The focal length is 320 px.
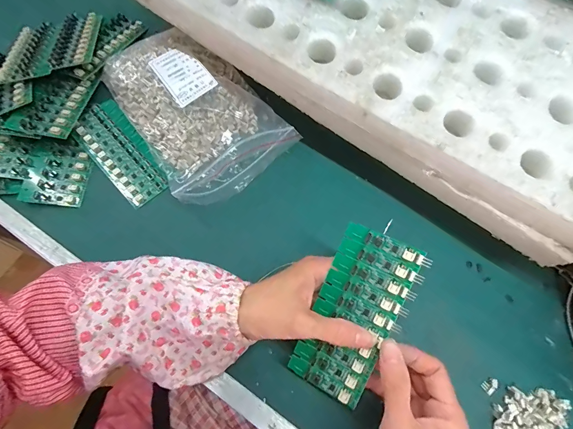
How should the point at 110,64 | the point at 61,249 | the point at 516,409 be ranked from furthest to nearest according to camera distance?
1. the point at 110,64
2. the point at 61,249
3. the point at 516,409

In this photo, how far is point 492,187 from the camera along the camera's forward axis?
0.270 metres

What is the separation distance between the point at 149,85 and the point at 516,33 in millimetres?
390

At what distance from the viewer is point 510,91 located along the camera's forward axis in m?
0.282

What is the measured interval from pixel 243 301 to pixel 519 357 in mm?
285

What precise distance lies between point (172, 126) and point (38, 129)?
0.142 m

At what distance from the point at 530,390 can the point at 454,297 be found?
0.103m

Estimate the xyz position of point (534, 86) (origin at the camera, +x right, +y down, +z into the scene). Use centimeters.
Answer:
(22.0, -11.4, 28.3)

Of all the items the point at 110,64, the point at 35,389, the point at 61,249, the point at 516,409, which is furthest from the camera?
the point at 110,64

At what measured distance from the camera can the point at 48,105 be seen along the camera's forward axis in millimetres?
366

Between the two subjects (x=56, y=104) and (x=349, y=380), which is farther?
(x=56, y=104)

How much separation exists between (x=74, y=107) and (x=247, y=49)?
0.229 metres

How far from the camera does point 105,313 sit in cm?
26.0

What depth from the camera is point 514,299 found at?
33.9cm

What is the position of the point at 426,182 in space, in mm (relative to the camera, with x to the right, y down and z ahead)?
(142, -33, 323)

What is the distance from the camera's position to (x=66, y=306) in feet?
0.824

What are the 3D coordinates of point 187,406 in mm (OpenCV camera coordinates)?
(-131, 254, 421)

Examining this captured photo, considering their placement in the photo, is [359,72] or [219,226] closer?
[359,72]

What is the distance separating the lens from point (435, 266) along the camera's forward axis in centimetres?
34.7

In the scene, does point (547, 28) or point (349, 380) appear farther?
point (547, 28)

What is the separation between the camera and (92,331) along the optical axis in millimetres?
250

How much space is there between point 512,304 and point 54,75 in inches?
22.90

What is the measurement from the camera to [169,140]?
0.384 m
